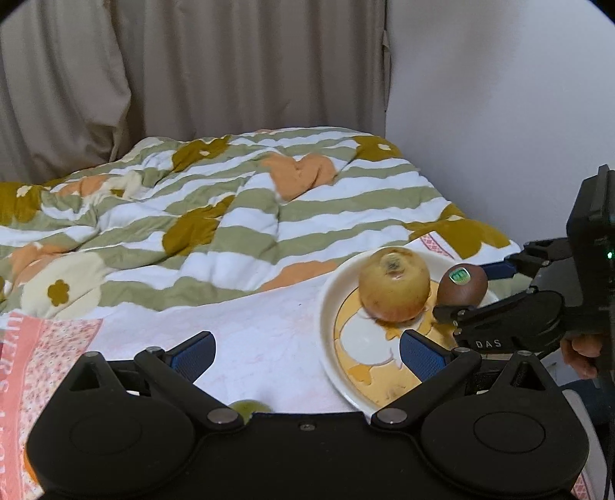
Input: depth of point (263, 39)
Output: 891 mm.
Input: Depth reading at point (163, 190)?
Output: 787 mm.
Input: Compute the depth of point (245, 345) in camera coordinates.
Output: 265 mm.
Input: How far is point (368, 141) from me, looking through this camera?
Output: 998 mm.
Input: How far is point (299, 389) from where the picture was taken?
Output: 236 mm.
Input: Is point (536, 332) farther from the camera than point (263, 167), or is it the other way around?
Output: Point (263, 167).
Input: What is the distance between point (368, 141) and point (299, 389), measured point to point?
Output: 989 mm.
